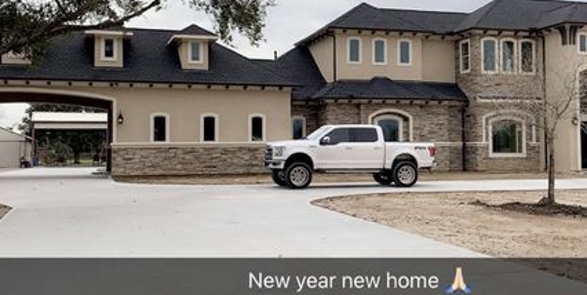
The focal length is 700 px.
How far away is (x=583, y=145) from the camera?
109 feet

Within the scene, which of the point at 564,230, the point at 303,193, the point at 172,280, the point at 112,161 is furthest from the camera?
the point at 112,161

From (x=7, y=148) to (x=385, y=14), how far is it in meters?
31.0

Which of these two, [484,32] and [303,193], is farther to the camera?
[484,32]

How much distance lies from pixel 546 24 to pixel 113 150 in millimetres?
19536

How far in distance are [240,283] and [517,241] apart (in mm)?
4482

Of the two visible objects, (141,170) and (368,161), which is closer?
(368,161)

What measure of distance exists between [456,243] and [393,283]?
9.17 ft

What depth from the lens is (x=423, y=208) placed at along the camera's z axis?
559 inches

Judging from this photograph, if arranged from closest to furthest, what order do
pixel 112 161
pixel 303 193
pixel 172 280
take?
pixel 172 280
pixel 303 193
pixel 112 161

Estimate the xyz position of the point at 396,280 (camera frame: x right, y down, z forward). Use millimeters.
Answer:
(1020, 1319, 6917)

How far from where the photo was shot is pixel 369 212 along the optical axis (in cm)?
1321

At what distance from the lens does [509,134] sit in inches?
1247

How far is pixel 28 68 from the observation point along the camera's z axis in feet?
89.3

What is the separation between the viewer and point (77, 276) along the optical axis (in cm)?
752

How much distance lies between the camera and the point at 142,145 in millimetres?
28330

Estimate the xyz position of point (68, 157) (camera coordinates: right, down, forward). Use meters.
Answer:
(-18.71, 0.83, 60.65)

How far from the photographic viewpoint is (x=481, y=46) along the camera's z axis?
31094 millimetres

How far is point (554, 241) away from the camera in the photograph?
31.8 feet

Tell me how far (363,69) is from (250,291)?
2599cm

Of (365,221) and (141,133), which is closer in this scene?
(365,221)

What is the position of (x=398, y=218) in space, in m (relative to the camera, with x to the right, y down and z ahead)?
(1.87, 1.26, 12.31)

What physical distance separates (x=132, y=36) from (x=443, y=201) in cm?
1911
